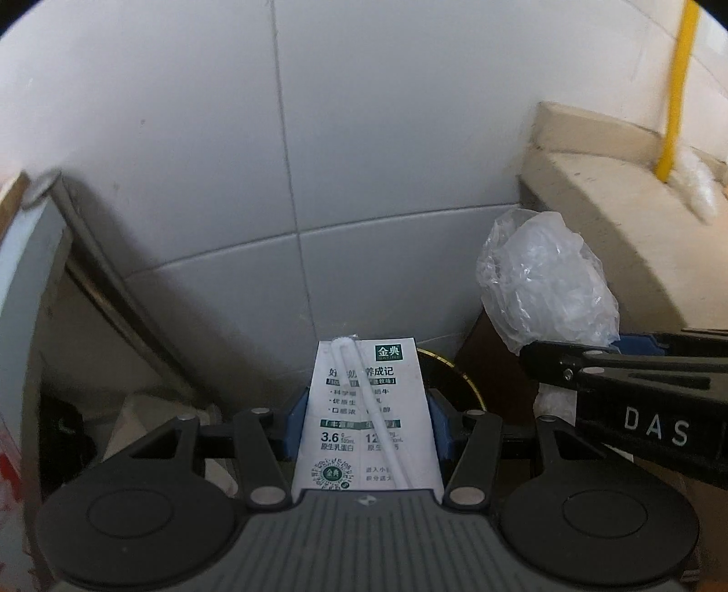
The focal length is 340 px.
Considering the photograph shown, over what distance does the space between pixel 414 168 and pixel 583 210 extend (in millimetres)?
135

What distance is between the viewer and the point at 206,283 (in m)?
0.281

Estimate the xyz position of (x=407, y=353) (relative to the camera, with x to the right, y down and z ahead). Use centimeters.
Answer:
(1.9, 1.8, 15.6)

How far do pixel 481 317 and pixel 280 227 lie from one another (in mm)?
308

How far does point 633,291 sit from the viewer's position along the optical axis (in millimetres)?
178

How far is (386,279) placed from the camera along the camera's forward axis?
0.349 m

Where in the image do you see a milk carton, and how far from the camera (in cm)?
(369, 410), 12.9 cm

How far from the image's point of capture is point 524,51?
0.556 feet

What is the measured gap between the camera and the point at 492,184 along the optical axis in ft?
0.905

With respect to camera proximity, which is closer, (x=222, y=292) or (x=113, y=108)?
(x=113, y=108)

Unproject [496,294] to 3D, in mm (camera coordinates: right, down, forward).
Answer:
(55, -9, 136)

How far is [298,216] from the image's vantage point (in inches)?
10.01

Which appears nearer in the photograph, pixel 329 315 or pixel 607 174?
pixel 607 174

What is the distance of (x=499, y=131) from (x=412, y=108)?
81 mm

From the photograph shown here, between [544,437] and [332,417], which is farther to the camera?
[332,417]

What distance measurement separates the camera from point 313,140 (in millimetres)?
204

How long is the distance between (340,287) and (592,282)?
25.0 cm

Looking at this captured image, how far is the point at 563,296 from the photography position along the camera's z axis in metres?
0.119
